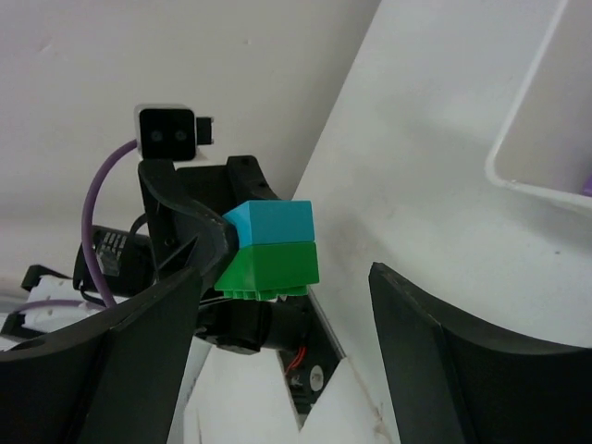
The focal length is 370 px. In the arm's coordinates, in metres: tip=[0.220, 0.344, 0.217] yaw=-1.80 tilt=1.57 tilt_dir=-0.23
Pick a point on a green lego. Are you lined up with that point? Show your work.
Green lego: at (264, 272)
Going straight down, the gripper lands at: (562, 353)
Offset right in the picture ≈ -0.007 m
Offset up in the picture ≈ 0.001 m
Picture right, in the arm's axes = (cos(yaw), sin(yaw)) = (cos(-1.80), sin(-1.80)) = (-0.227, -0.974)
Picture up, in the arm's axes = (-sin(yaw), cos(yaw)) = (0.974, -0.227)
Move = offset right × picture right + offset up × picture up = -0.007 × (-0.227, -0.974) + 0.001 × (0.974, -0.227) = (0.003, 0.007) m
New position = tip + move = (0.220, 0.344) + (0.003, 0.007) = (0.223, 0.351) m
Length of the move = √(0.003² + 0.007²) = 0.008 m
Lined up (within 0.02 m)? 0.008 < 0.02, so yes
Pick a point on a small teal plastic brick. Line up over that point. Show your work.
Small teal plastic brick: at (264, 222)
Going straight down, the gripper lands at: (562, 353)
Offset right in the picture ≈ 0.004 m
Offset up in the picture ≈ 0.017 m
Picture right, in the arm's axes = (cos(yaw), sin(yaw)) = (cos(-1.80), sin(-1.80)) = (-0.227, -0.974)
Picture up, in the arm's axes = (-sin(yaw), cos(yaw)) = (0.974, -0.227)
Move = offset right × picture right + offset up × picture up = 0.004 × (-0.227, -0.974) + 0.017 × (0.974, -0.227) = (0.016, -0.008) m
New position = tip + move = (0.220, 0.344) + (0.016, -0.008) = (0.236, 0.336) m
Length of the move = √(0.016² + (-0.008)²) = 0.018 m
Already lined up (within 0.02 m)? 0.018 < 0.02, so yes
